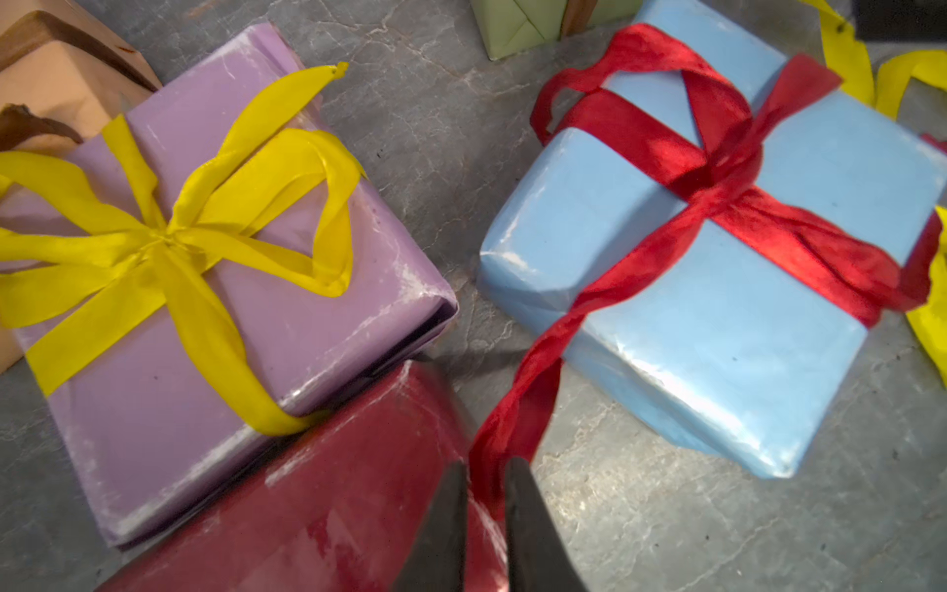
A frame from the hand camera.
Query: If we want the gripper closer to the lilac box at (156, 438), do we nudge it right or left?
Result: left
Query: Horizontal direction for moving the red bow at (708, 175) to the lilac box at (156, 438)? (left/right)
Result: left
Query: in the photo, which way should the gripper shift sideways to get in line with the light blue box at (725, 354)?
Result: right
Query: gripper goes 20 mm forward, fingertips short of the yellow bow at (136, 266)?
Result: yes
